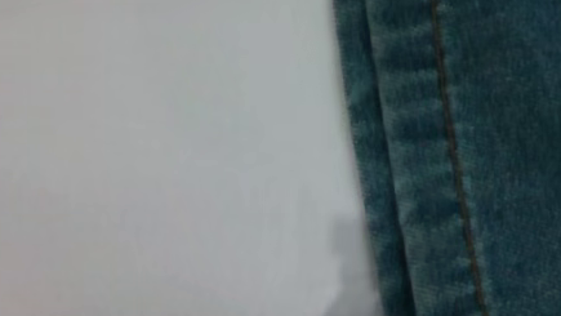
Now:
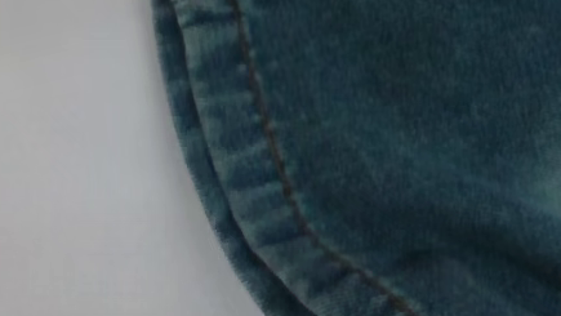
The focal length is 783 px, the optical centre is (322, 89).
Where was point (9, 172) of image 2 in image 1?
[157, 19]
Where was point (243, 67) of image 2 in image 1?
out of view
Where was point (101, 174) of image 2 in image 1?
[251, 34]
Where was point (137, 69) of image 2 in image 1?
out of view
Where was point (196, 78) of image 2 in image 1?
out of view
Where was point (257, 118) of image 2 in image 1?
out of view
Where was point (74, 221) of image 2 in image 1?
[217, 79]
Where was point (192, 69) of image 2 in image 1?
out of view
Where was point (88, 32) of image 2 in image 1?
out of view
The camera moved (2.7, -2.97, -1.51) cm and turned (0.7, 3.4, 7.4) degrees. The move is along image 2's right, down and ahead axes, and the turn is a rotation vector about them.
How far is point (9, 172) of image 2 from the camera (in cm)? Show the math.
In image 1: (157, 19)
Lens distortion: small
Corrected for the turn = (157, 19) rotated by (-0.7, -3.4, -7.4) degrees = (101, 53)
Disparity in y = 53 - 172 = -119 px
Pixels from centre = 53 - 89 = -36 px
Depth = (focal length * move down - pixels from centre * move ahead) / disparity = (783 * (-2.97) - (-36) * (-1.51)) / (-119) = (-2325.51 - 54.36) / (-119) = -2379.87 / (-119) = 20.0 cm
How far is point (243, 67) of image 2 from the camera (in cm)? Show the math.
In image 1: out of view, so can't triangulate
Depth by eye: about 20.1 cm
